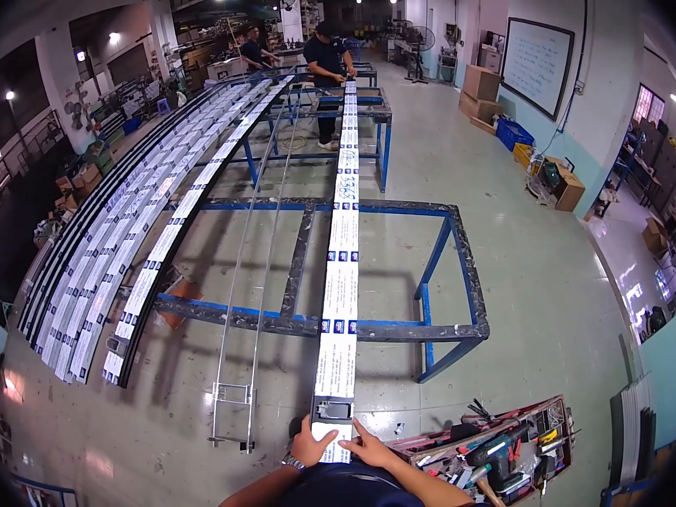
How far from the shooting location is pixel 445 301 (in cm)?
158.2

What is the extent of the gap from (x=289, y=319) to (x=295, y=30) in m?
5.895

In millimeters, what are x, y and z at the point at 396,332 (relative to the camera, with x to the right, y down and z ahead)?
(175, 235, 735)

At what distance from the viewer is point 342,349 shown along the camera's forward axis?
0.661 m

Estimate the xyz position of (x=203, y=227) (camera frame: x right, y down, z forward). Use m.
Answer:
(-1.184, -0.220, 2.051)

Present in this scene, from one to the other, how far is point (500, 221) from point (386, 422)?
187.6cm

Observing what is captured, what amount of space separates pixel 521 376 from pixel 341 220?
4.892 ft

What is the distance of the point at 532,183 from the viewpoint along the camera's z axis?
229.2cm

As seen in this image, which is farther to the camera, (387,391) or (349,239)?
(387,391)

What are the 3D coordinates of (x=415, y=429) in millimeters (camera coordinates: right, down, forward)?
(424, 961, 1129)

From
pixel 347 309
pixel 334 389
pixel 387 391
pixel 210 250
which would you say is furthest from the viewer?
pixel 210 250

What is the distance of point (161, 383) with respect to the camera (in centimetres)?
128.8

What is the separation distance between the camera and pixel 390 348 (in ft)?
4.808

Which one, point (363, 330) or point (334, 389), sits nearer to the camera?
point (334, 389)

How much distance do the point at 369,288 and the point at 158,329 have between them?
155.2 cm

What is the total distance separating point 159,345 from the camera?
4.607 ft

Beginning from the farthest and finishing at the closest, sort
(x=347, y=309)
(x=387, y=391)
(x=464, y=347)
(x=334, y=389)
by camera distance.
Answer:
(x=387, y=391), (x=464, y=347), (x=347, y=309), (x=334, y=389)

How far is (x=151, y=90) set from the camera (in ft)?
12.625

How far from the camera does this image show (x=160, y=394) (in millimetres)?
1216

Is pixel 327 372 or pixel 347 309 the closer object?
pixel 327 372

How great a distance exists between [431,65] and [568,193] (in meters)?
4.893

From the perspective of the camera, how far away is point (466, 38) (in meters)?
3.581

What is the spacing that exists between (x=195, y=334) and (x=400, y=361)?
1346 millimetres
